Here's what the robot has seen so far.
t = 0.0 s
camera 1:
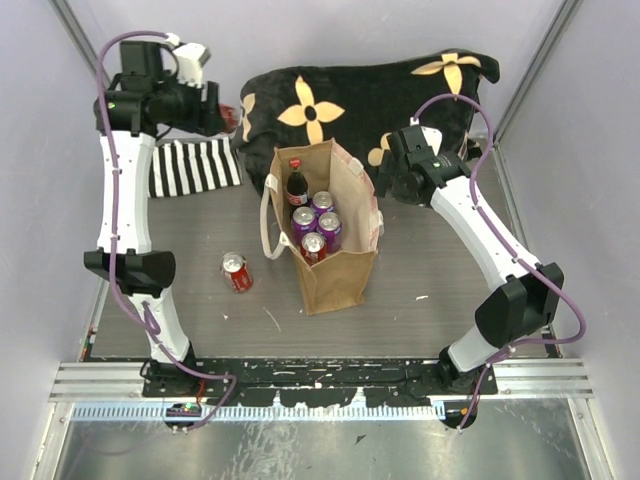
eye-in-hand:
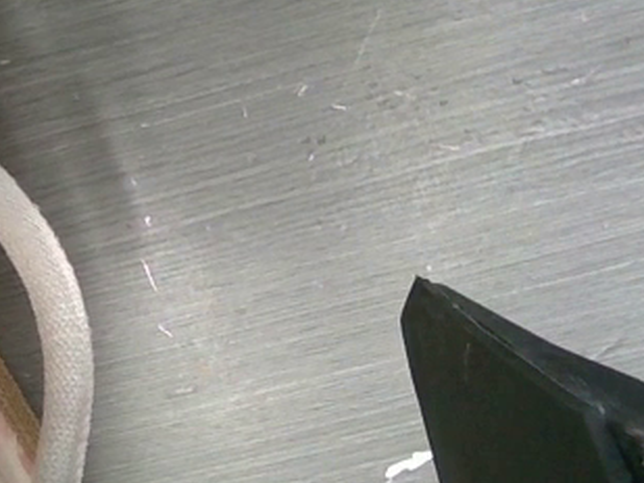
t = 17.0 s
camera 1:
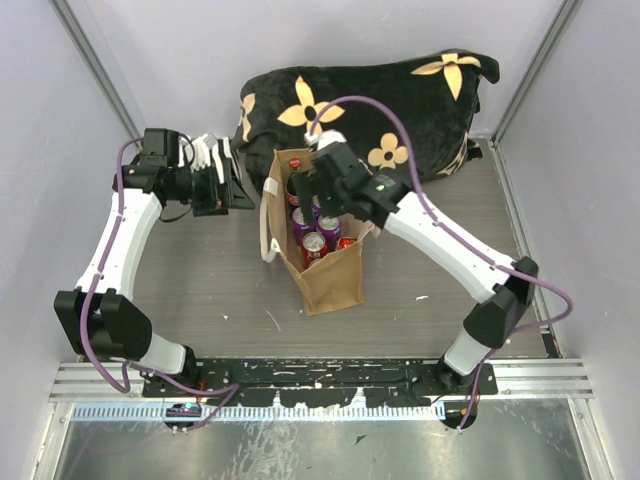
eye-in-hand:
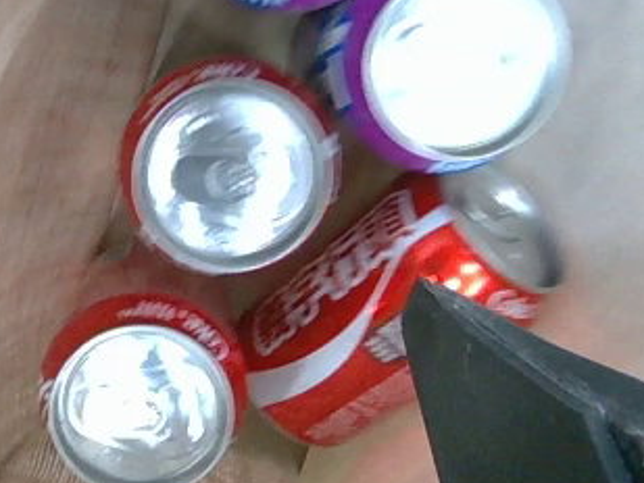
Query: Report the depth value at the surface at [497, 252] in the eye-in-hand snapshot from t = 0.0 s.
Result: 14.8 inches
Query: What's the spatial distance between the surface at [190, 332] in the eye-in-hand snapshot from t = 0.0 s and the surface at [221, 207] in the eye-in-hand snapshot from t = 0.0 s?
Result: 2.3 inches
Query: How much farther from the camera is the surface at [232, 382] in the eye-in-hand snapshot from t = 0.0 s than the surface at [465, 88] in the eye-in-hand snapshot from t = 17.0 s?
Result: 5.5 inches
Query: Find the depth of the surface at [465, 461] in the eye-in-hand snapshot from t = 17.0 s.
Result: 5.0 inches
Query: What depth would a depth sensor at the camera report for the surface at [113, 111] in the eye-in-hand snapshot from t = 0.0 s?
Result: 13.3 inches
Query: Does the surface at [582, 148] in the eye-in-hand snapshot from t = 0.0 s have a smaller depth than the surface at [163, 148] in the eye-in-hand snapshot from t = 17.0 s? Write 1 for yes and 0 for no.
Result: 0
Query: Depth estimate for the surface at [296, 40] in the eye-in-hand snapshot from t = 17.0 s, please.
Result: 11.9 inches
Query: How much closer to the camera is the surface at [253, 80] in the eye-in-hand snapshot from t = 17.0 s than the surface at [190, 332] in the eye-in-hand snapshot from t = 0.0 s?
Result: 5.5 inches
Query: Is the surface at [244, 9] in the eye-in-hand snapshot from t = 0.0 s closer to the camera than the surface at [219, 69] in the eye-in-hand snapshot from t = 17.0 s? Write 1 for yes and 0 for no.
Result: 0
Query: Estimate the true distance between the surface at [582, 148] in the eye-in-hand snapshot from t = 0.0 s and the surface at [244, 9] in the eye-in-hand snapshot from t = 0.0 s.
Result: 6.1 inches
